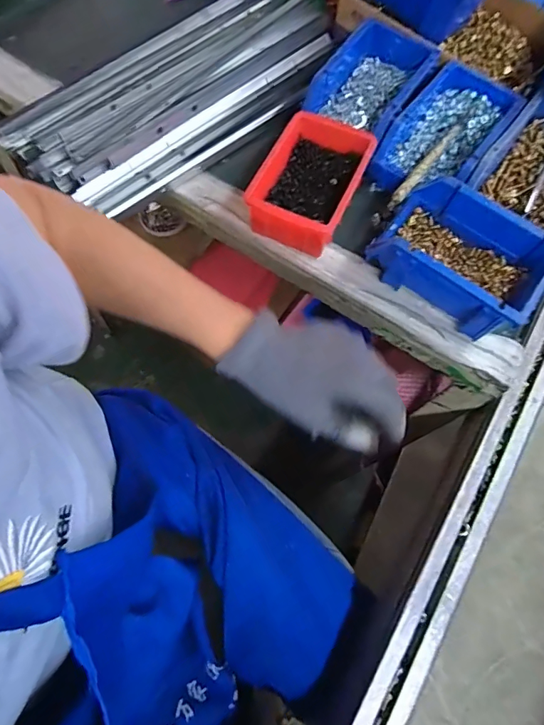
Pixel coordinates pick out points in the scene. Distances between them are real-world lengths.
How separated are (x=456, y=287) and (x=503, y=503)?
0.711 ft

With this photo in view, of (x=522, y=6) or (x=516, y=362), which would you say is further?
(x=522, y=6)

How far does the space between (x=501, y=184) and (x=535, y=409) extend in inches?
9.94

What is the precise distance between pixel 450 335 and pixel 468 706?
0.33 metres

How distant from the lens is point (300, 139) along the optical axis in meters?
0.50

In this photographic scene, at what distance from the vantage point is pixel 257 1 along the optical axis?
0.59 metres

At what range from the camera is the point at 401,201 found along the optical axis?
0.47 metres

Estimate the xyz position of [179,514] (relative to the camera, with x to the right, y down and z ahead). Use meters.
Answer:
(-0.087, 0.143, 0.406)

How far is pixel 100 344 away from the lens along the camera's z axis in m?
1.24

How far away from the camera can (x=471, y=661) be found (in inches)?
14.73

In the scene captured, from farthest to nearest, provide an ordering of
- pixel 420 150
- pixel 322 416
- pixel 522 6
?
1. pixel 522 6
2. pixel 420 150
3. pixel 322 416

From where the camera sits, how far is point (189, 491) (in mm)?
421

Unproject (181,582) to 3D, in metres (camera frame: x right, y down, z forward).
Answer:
(-0.082, 0.199, 0.393)

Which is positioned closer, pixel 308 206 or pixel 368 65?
pixel 308 206

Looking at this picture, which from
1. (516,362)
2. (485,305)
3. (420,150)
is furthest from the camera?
(420,150)

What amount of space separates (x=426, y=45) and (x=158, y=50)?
1.087ft

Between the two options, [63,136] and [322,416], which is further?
[63,136]

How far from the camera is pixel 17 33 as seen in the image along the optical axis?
56.1 cm

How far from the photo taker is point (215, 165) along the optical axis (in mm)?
512

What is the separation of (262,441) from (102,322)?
550 millimetres

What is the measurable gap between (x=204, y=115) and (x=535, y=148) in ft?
1.27

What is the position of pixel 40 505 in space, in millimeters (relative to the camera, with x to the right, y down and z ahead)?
(-106, 66, 199)

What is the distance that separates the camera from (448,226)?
473 mm
